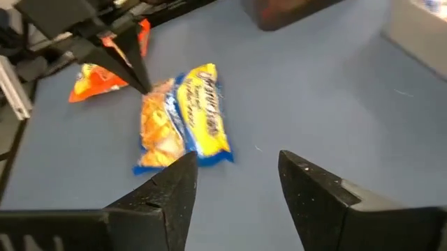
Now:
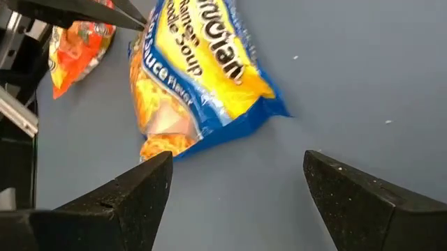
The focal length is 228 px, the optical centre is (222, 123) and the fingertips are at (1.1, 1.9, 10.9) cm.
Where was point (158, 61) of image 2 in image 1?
[176, 112]
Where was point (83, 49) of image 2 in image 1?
[112, 77]
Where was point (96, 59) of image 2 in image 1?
[118, 86]
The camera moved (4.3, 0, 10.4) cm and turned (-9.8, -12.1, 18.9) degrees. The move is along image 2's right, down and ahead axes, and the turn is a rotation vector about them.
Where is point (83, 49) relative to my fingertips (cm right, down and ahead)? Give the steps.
Same point in image 1: (112, 77)
Lens distortion: small
With the camera's turn undone = (112, 77) rotated by (9.8, 12.1, -18.9) degrees = (149, 70)
Shift in x = 149 - 83 = 66 px
Pixels from centre = 149 - 222 = -73 px
Depth = (focal length * move right - pixels from centre * move ahead) / shift = (228 * 4.3 - (-73) * 10.4) / 66 = (980.4 - (-759.2)) / 66 = 1739.6 / 66 = 26.4 cm
Right of the camera ~ -16.2 cm
Down from the camera ~ -8.7 cm
Offset = (right, down, depth) - fingertips = (-16.2, -8.7, 26.4) - (1.1, 1.9, 10.9) = (-17.3, -10.6, 15.5) cm
If I closed now, would that point be between the fingertips? no
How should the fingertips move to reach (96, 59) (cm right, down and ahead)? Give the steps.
Same point in image 1: (118, 86)
Lens distortion: small
With the camera's turn undone = (118, 86) rotated by (9.8, 12.1, -18.9) degrees = (157, 77)
Shift in x = 157 - 96 = 61 px
Pixels from centre = 157 - 222 = -65 px
Depth = (focal length * move right - pixels from centre * move ahead) / shift = (228 * 4.3 - (-65) * 10.4) / 61 = (980.4 - (-676)) / 61 = 1656.4 / 61 = 27.2 cm
Right of the camera ~ -15.2 cm
Down from the camera ~ -7.8 cm
Offset = (right, down, depth) - fingertips = (-15.2, -7.8, 27.2) - (1.1, 1.9, 10.9) = (-16.3, -9.7, 16.3) cm
If I closed now, would that point be between the fingertips? no
